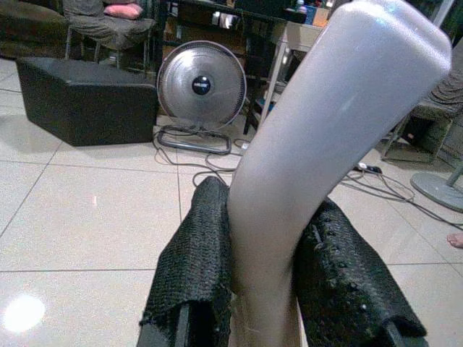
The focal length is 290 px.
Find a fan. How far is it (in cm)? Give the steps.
Pixel: (201, 77)
Edges: (158, 89), (243, 102)
Apparent span = sqrt((243 - 158)^2 + (102 - 89)^2) = 86 px
Real span: about 39.8 cm
Distance = focal length * real span / apparent span = 290 * 39.8 / 86 = 134.2 cm
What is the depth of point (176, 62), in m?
1.324
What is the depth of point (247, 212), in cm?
7.0
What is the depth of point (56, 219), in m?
0.901
